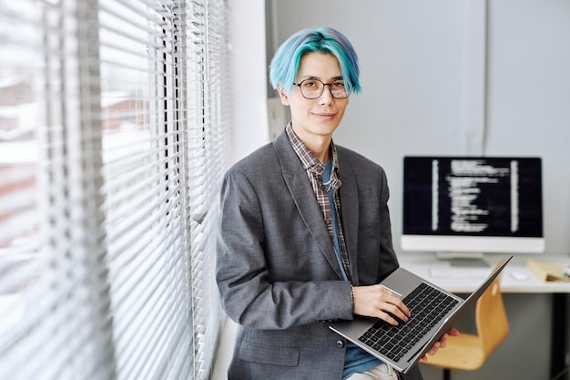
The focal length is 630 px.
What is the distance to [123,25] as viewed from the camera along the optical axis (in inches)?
43.7

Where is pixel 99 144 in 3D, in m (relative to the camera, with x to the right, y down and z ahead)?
(-0.21, -0.05, 0.73)

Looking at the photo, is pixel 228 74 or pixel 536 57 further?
pixel 536 57

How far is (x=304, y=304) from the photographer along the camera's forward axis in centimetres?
133

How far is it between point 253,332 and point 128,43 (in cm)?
68

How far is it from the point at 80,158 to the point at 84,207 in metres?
0.05

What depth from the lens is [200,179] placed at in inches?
66.2

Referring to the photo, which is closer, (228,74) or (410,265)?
(228,74)

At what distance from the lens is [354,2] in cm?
294

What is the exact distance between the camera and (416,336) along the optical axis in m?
1.36

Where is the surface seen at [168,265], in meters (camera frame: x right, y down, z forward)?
(-0.22, 0.15, 1.22)

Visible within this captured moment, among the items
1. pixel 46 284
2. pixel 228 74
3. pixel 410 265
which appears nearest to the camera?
pixel 46 284

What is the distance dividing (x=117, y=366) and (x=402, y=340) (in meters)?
0.68

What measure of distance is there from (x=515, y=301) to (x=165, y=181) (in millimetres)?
2436

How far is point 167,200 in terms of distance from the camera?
1239 millimetres

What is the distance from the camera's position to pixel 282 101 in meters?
1.52

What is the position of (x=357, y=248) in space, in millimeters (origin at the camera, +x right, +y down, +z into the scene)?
(176, 141, 1533)

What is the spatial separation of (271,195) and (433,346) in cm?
53

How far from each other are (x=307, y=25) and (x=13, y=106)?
2530 millimetres

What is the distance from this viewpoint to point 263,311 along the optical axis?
4.34 feet

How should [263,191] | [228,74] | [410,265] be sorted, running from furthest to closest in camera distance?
[410,265], [228,74], [263,191]

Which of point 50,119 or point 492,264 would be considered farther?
point 492,264

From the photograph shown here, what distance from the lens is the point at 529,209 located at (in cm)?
275
